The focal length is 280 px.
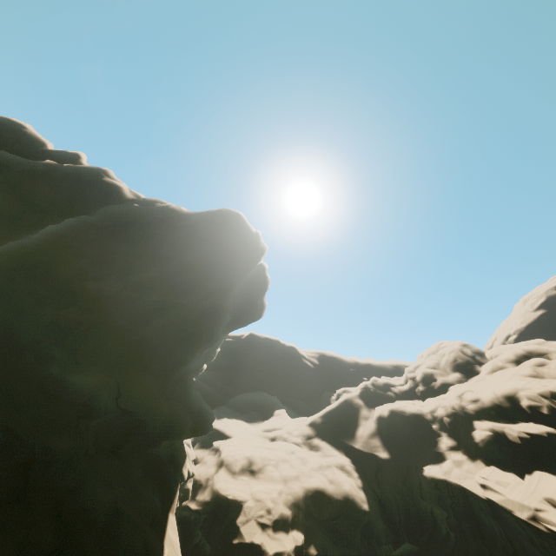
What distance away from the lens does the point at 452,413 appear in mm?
25297

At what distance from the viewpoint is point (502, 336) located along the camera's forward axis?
67500 millimetres

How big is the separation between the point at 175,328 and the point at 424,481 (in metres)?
24.0

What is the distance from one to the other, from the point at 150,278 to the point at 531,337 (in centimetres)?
7835

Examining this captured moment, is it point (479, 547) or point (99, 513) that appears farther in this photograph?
point (479, 547)

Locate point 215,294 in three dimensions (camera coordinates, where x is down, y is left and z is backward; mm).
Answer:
(1224, 4486, -20078)

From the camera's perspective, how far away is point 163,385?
15.6 m

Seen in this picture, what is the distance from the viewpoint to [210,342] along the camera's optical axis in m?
20.6

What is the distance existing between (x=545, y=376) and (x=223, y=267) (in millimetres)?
28544

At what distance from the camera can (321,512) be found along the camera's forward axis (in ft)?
74.8

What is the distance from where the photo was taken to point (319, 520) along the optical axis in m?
22.3

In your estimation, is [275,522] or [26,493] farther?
[275,522]

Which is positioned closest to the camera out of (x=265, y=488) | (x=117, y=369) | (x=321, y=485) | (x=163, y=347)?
(x=117, y=369)

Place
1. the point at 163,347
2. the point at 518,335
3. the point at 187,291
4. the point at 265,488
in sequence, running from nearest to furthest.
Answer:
the point at 163,347 → the point at 187,291 → the point at 265,488 → the point at 518,335

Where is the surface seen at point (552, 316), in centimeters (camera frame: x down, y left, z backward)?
(817, -5792, -5875)

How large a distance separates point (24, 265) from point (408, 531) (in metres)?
34.3

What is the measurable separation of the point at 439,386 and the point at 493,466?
13059 mm

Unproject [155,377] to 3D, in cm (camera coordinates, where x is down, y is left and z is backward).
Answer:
(569, 698, -1589)

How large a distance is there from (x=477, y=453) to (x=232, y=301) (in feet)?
77.1

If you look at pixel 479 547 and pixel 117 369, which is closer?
pixel 117 369

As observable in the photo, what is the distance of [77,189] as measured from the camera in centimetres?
2220

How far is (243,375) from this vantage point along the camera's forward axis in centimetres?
5234

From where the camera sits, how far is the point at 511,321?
7312 centimetres
